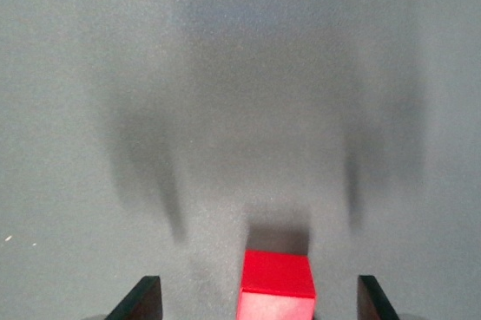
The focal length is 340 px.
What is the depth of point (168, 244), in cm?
17.8
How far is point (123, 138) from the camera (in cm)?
16.4
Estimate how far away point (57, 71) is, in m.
0.154
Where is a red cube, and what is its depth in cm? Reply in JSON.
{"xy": [277, 298], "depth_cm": 14.5}
